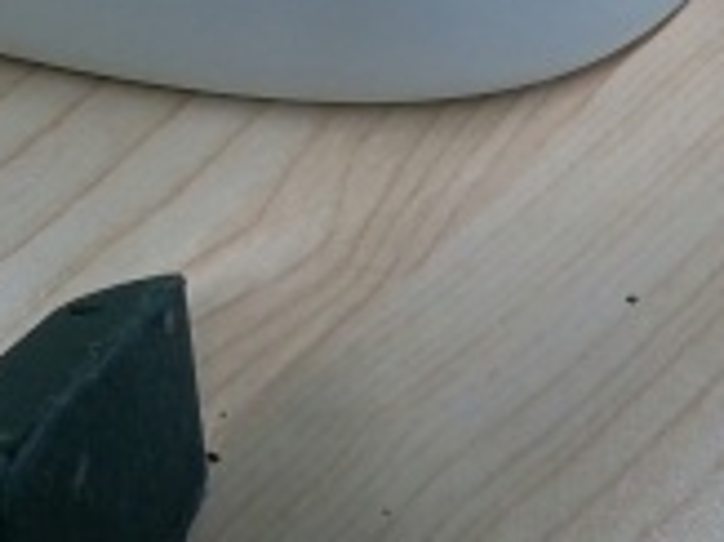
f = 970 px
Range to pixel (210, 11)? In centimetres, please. Around 11.5 cm.
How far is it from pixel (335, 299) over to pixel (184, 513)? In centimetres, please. My estimate is 3.0 cm.
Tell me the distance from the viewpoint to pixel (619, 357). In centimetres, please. Close to 10.6 cm.
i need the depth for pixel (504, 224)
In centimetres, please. Depth: 11.7 cm.
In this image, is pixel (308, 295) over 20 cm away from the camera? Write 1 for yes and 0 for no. 0
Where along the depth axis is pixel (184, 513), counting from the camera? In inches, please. 3.9 in.
